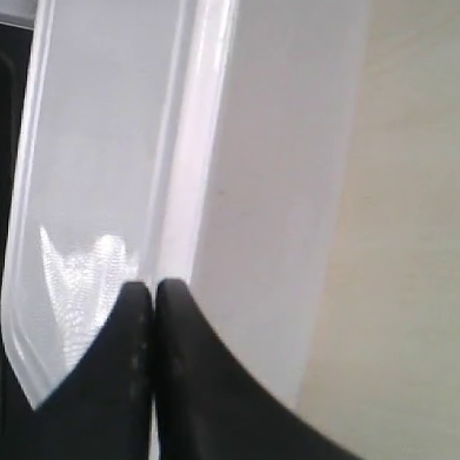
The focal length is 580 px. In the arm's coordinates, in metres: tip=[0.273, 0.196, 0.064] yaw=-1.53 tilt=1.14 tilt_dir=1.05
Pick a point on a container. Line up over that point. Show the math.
Container: pixel (179, 134)
Where the gripper would land: (395, 311)
Gap right in the picture ~ -0.015 m
Gap up in the picture ~ 0.044 m
Picture right, in the arm's axes = (cos(yaw), sin(yaw)) = (cos(-1.53), sin(-1.53)) = (0.041, -0.999)
Picture up, in the arm's axes = (-sin(yaw), cos(yaw)) = (0.999, 0.041)
Move = gap right * picture right + gap up * picture up = -0.015 * (0.041, -0.999) + 0.044 * (0.999, 0.041) = (0.043, 0.017) m
New position = tip + move = (0.273, 0.196) + (0.043, 0.017) = (0.316, 0.213) m
Length of the move = sqrt(0.043**2 + 0.017**2) = 0.046 m
Already lined up (within 0.02 m)? 0.046 >= 0.02, so no
